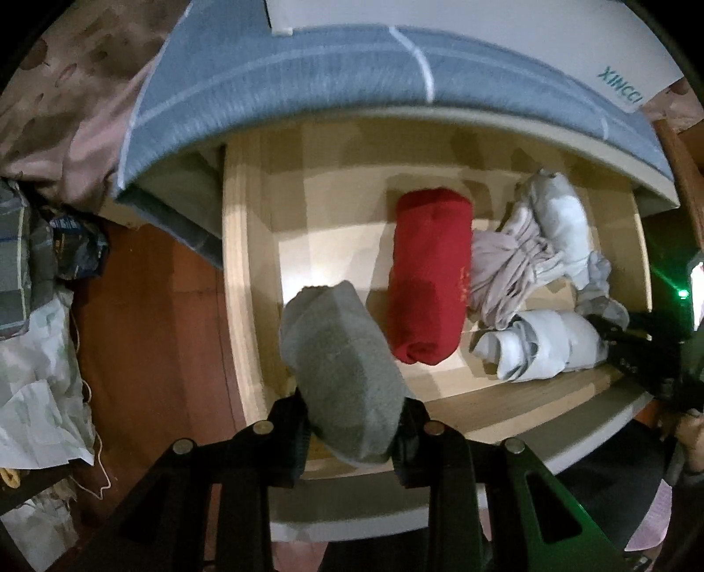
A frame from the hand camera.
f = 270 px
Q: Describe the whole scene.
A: A light wooden drawer is pulled open beneath a surface covered by a blue cloth with white lines. Inside are a red roll and several pale bundles of fabric, while a black gripper at the bottom handles a grey roll. Reddish-brown flooring and assorted fabric and bags are visible to the left.
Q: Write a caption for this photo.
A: A gripper works over an open wooden drawer with rolled-up fabric items inside.
Q: What's the range from the camera to the drawer at (247, 273)?
A: approximately 5.7 inches
Q: In this image, which is closer: the spot at pixel (455, 161) or the spot at pixel (141, 449)?
A: the spot at pixel (455, 161)
Q: Tell me the distance from the viewpoint to the spot at pixel (273, 267).
A: approximately 8.0 inches
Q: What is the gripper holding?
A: It has a grey rolled-up piece of fabric between its jaws.
Q: I need the actual distance from the spot at pixel (273, 267) to the drawer at (247, 273), not the on-screen one.
A: approximately 2.3 inches
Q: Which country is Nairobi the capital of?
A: Kenya
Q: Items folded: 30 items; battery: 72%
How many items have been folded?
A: 30 items
